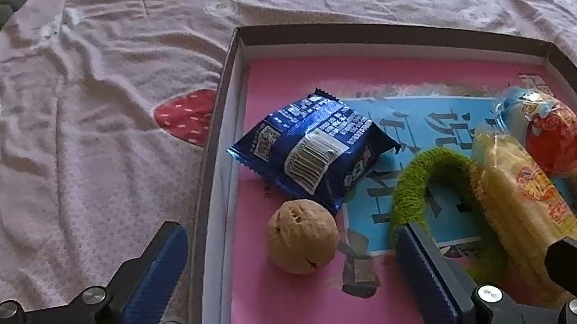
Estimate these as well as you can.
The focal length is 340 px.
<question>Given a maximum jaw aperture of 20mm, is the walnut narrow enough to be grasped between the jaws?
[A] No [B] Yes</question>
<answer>A</answer>
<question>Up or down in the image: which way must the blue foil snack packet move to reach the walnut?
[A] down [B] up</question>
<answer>A</answer>
